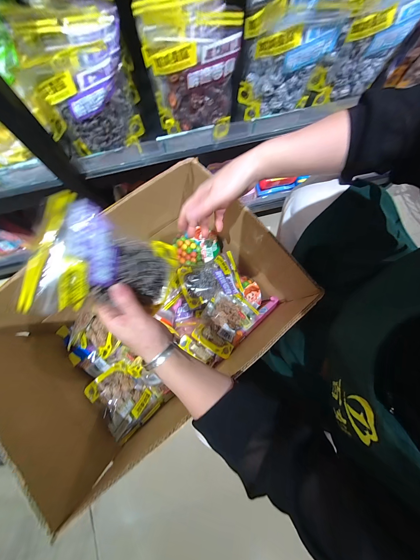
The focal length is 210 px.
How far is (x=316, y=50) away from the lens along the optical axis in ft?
1.009

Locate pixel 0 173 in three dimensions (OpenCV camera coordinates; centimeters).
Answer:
(-34.6, -17.6, 34.9)

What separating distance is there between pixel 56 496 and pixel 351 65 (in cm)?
83.3

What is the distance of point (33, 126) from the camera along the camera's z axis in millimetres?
291

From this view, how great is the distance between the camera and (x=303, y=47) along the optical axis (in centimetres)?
30.1

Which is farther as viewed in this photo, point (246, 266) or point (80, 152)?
point (246, 266)

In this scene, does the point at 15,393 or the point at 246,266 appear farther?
the point at 246,266

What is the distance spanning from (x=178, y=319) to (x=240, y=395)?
30.5cm

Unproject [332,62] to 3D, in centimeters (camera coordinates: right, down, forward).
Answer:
(22.5, -39.7, 38.7)

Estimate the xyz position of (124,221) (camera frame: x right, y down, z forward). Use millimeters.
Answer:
(-244, -166, 604)

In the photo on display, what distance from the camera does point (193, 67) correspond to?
0.961 feet

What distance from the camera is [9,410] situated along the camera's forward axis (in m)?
0.353

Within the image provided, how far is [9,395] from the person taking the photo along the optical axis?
371 mm

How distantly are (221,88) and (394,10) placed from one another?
0.849ft

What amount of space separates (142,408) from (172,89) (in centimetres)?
67.3

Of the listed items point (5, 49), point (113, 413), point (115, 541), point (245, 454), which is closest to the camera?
point (245, 454)

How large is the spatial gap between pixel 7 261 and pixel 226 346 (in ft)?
2.219

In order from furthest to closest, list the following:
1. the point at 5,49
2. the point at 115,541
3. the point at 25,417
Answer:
1. the point at 115,541
2. the point at 25,417
3. the point at 5,49

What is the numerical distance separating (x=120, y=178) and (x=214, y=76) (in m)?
0.230

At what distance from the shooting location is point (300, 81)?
1.132 feet

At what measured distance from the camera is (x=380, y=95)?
23.3 centimetres

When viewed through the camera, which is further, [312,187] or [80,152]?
[80,152]

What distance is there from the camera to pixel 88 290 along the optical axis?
0.219 m
